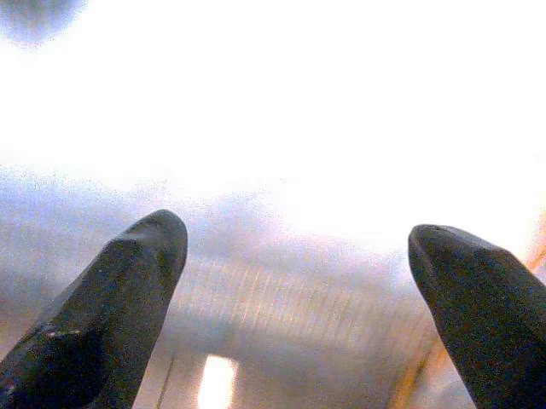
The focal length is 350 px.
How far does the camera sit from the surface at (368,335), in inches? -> 6.6 inches
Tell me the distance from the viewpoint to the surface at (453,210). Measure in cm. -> 12.8 centimeters
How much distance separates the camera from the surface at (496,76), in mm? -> 128 millimeters
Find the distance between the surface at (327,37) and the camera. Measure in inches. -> 5.3 inches
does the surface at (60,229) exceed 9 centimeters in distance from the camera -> yes
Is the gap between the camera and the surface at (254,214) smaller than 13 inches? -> yes
